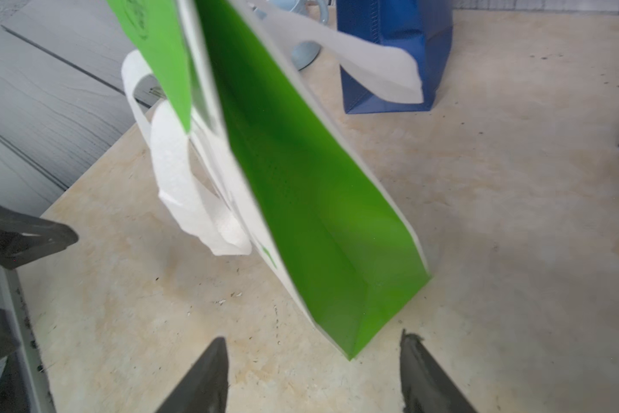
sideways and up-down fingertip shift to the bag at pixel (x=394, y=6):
right: 7.6 cm / up: 10.0 cm
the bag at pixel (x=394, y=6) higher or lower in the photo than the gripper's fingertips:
higher
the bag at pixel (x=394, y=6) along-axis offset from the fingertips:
26.6 cm
